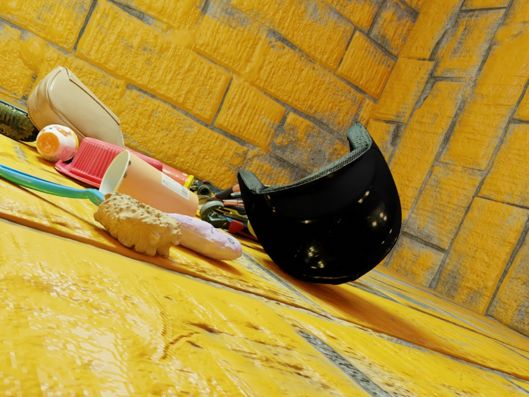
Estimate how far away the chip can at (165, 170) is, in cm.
108.9
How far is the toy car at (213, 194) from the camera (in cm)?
104.1
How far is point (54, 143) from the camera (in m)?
0.809
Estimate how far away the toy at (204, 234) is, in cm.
62.5
